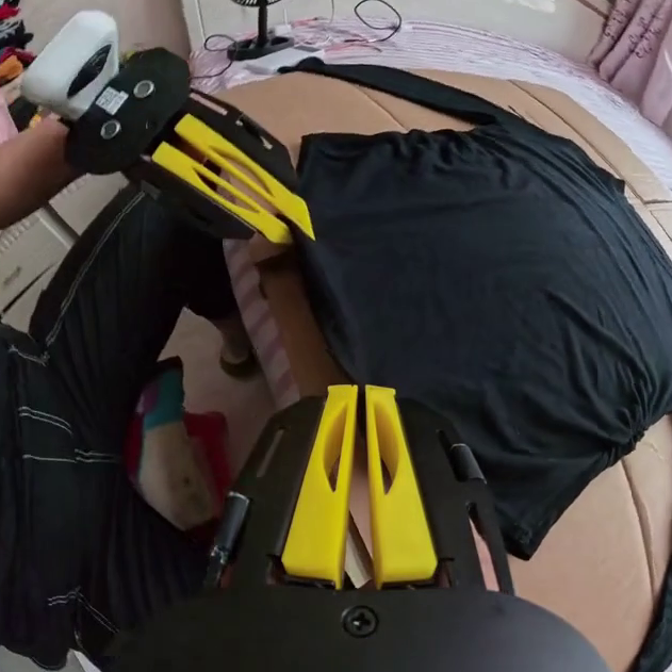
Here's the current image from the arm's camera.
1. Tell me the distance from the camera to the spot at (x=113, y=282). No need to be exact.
approx. 20 in
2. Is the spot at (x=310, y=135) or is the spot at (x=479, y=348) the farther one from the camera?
the spot at (x=310, y=135)
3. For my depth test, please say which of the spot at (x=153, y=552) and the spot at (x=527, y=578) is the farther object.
the spot at (x=153, y=552)
